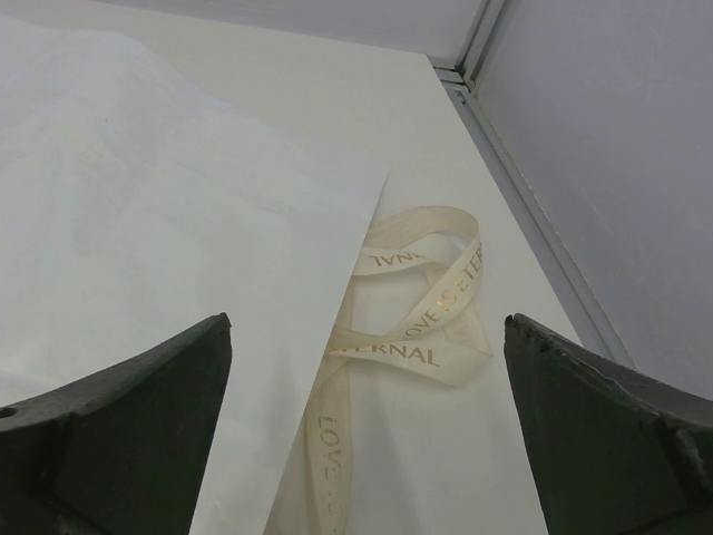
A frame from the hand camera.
**Question:** depth check: pixel (x=650, y=45) beyond pixel (x=365, y=281)? Return a boolean.
**Answer:** True

**Question:** Is the camera more than 0.5 meters away from pixel (x=343, y=463)? Return a boolean.
**Answer:** False

**Question:** Determine whether pixel (x=79, y=385) or pixel (x=283, y=50) is closer to the camera. Answer in a sentence.
**Answer:** Of pixel (x=79, y=385) and pixel (x=283, y=50), the camera is closer to pixel (x=79, y=385).

**Question:** What's the as-the-crow-flies distance from pixel (x=79, y=385) to pixel (x=283, y=50)? Answer in a sentence.
**Answer:** Pixel (x=79, y=385) and pixel (x=283, y=50) are 0.436 meters apart.

**Question:** Compared with pixel (x=201, y=266), is pixel (x=634, y=290) farther from the camera? Return a boolean.
**Answer:** True

**Question:** Estimate, in the real 3D scene, the distance from pixel (x=365, y=281) to pixel (x=343, y=463). Answer in a sentence.
**Answer:** The real-world distance between pixel (x=365, y=281) and pixel (x=343, y=463) is approximately 0.112 meters.

